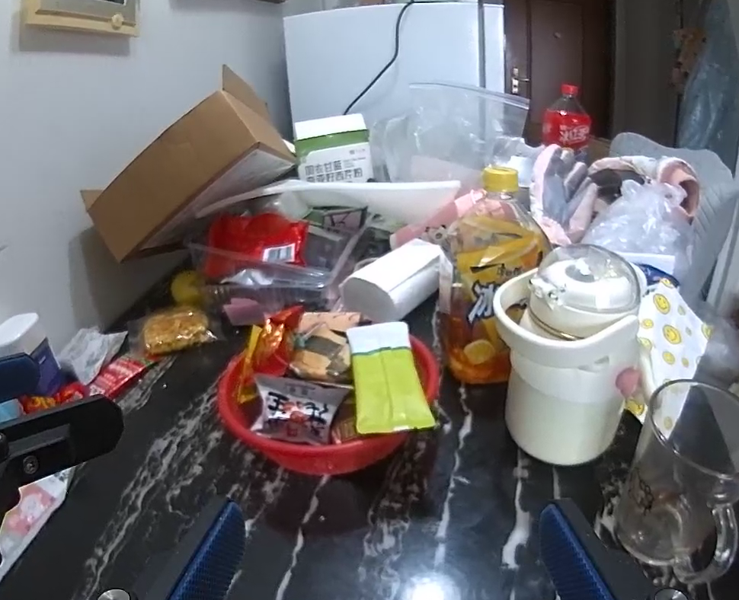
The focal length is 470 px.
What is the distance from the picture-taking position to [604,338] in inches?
10.28

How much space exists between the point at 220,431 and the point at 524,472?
27.1 centimetres

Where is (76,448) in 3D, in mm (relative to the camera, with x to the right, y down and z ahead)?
(-88, 40, 114)

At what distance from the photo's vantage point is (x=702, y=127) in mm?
1585

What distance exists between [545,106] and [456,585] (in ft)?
12.666

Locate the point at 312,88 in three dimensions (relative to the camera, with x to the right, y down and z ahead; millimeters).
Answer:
(-138, -511, 1042)

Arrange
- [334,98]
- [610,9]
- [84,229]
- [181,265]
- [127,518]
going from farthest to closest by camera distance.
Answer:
[610,9]
[334,98]
[181,265]
[84,229]
[127,518]

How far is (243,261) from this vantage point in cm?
58.6

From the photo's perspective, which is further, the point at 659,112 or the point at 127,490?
the point at 659,112

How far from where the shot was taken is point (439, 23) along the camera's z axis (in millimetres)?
920

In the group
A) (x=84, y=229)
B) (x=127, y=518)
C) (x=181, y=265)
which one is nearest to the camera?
(x=127, y=518)

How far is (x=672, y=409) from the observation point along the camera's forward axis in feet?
0.830

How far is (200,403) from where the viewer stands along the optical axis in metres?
0.445

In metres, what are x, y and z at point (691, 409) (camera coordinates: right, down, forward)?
(0.210, 0.063, 0.248)

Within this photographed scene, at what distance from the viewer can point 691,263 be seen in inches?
19.44

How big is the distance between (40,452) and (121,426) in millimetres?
34

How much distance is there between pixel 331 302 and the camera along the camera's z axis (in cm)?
57.6

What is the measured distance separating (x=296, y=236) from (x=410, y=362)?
0.997 feet

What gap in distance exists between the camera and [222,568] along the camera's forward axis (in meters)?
0.094

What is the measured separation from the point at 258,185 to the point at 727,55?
2.052m

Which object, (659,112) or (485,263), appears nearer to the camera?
(485,263)

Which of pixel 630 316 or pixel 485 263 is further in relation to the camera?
pixel 485 263

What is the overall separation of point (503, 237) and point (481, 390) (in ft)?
0.489
